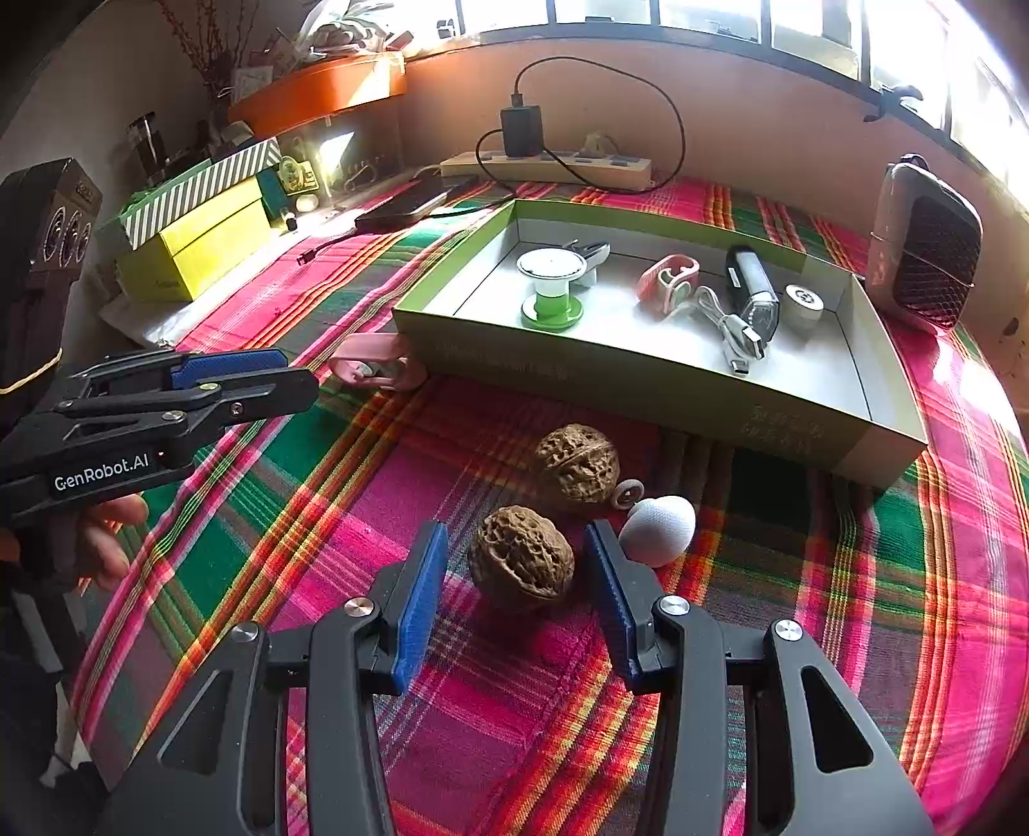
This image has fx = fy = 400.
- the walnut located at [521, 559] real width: 3.2 centimeters
